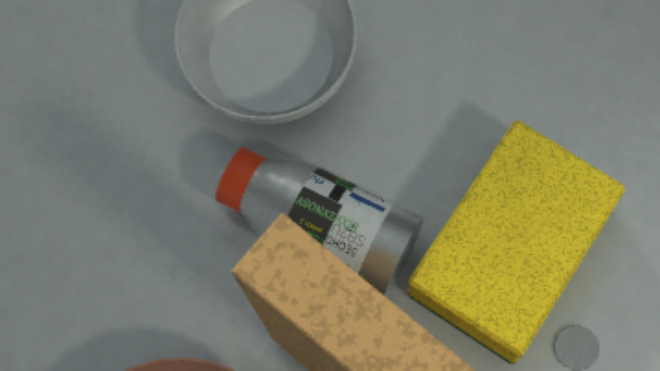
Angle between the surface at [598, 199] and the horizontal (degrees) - 0°
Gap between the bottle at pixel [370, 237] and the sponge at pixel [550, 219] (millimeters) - 8mm
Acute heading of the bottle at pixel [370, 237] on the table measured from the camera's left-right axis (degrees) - 27°
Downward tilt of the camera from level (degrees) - 75°
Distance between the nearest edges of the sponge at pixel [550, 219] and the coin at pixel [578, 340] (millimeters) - 10mm
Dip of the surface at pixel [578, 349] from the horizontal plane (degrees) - 0°
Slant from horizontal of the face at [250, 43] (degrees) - 0°
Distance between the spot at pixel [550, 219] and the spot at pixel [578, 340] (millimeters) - 65mm
